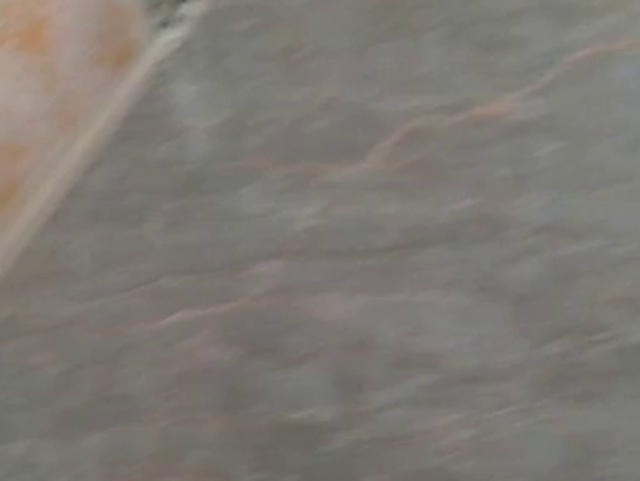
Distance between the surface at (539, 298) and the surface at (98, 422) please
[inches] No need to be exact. ~7 inches
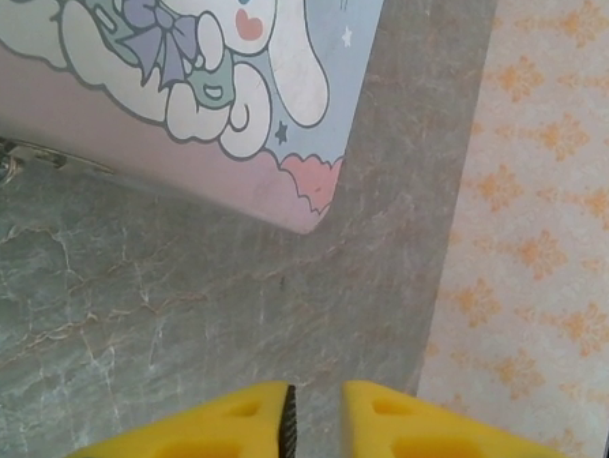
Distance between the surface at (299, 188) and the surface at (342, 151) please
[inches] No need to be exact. ~1 inch
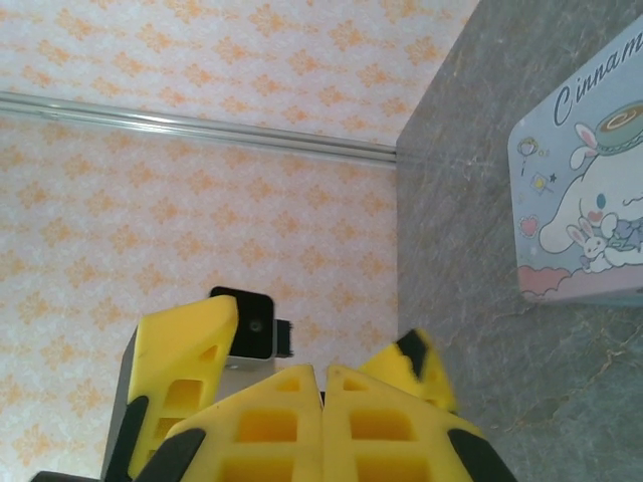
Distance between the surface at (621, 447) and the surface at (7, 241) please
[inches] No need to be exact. ~36 inches
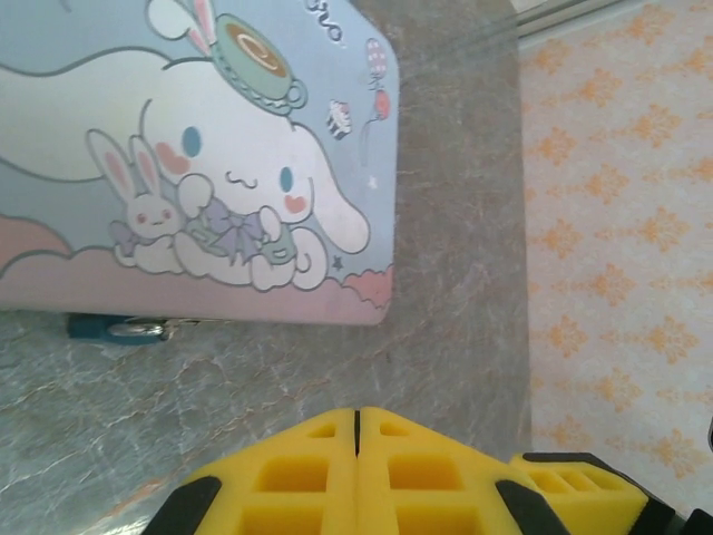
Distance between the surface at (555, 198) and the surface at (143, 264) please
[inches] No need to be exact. ~26 inches
